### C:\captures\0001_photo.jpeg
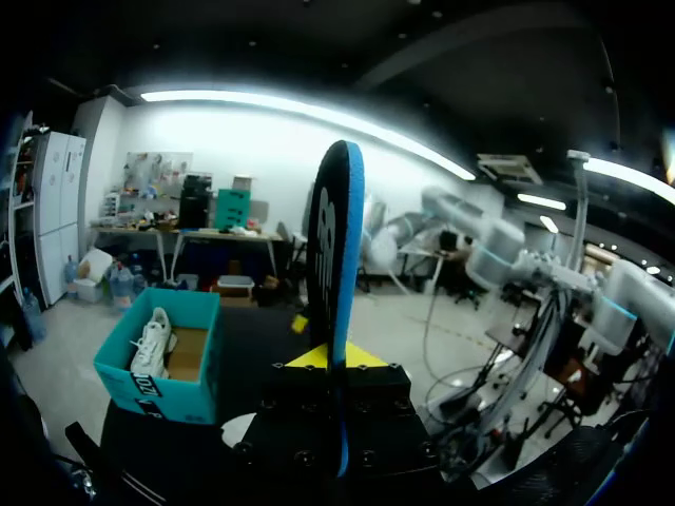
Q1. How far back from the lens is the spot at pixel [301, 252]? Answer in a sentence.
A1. The z-distance from the camera to the spot at pixel [301, 252] is 3.18 m.

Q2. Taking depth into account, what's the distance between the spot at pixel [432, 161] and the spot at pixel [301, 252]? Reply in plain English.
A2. Straight-line distance, the spot at pixel [432, 161] to the spot at pixel [301, 252]: 3.04 m.

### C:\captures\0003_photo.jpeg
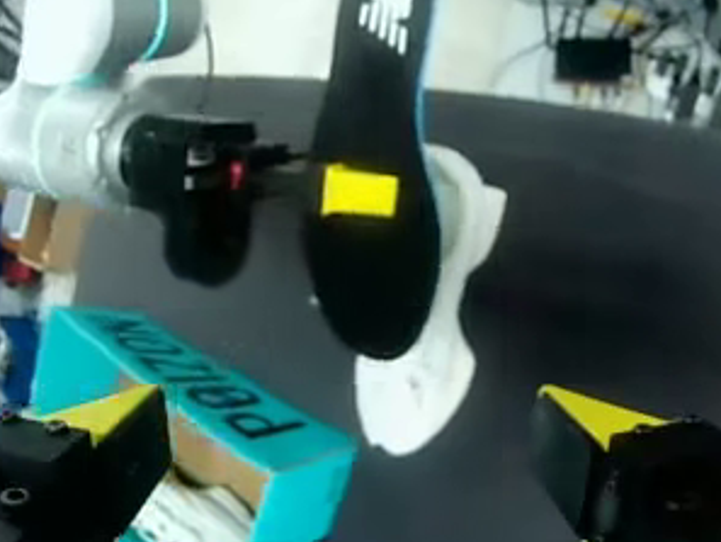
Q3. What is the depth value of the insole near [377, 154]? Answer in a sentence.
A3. The insole near [377, 154] lies at roughly 0.29 m from the camera.

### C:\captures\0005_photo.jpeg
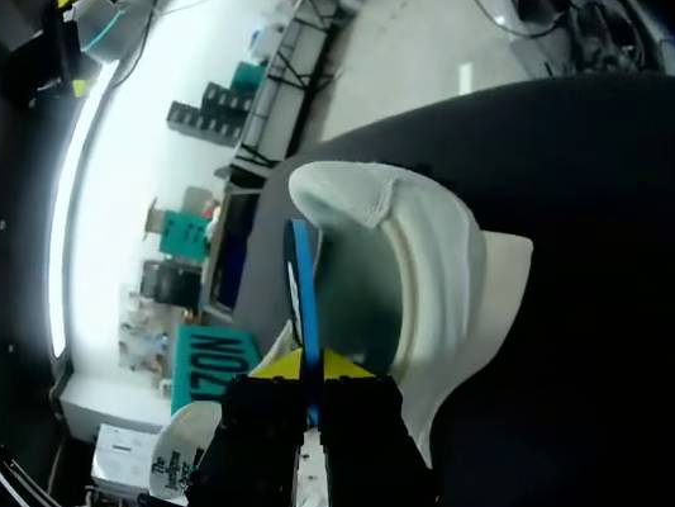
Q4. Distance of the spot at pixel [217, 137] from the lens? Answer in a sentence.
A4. Relative to the camera, the spot at pixel [217, 137] sits at a depth of 2.21 m.

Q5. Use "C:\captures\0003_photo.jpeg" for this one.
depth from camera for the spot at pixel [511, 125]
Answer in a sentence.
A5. The camera depth at the spot at pixel [511, 125] is 0.51 m.

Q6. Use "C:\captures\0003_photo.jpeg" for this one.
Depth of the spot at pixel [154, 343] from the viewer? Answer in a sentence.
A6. From the look of it, the spot at pixel [154, 343] is 0.61 m from the camera.

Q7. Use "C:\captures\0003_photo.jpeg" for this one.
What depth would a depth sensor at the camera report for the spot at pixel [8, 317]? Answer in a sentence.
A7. The spot at pixel [8, 317] has a depth from the camera of 2.08 m.

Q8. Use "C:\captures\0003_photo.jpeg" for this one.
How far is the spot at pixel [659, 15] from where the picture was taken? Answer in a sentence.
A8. The distance from the camera to the spot at pixel [659, 15] is 0.97 m.

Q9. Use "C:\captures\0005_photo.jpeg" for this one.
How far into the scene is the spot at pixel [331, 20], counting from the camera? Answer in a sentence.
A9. The spot at pixel [331, 20] appears at a camera distance of 2.64 m.

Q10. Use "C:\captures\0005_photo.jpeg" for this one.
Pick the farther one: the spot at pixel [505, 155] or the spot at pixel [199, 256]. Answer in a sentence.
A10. Between the spot at pixel [505, 155] and the spot at pixel [199, 256], the object deeper in the scene is the spot at pixel [199, 256].

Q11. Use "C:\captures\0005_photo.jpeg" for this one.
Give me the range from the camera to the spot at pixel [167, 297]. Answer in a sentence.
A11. Along the camera's viewing axis, the spot at pixel [167, 297] is 2.12 m out.

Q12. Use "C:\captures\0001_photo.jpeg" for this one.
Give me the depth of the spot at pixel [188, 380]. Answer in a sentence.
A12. The spot at pixel [188, 380] appears at a camera distance of 0.43 m.

